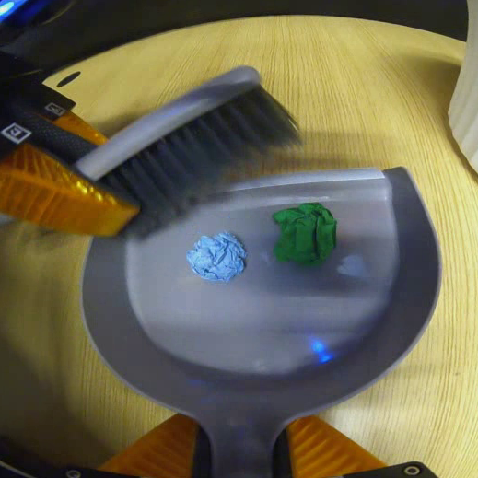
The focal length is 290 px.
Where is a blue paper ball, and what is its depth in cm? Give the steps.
Location: (217, 257)
Edge pixels: (186, 257), (246, 257)
Apparent span = 246 - 186 = 60 px
Real span: about 3.7 cm
Depth = focal length * real span / apparent span = 290 * 3.7 / 60 = 17.9 cm
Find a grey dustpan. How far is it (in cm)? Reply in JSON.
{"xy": [276, 343], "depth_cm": 15.9}
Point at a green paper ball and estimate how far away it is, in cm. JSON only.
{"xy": [306, 233], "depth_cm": 16.2}
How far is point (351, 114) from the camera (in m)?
0.18
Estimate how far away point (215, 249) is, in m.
0.18
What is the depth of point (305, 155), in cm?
18.3
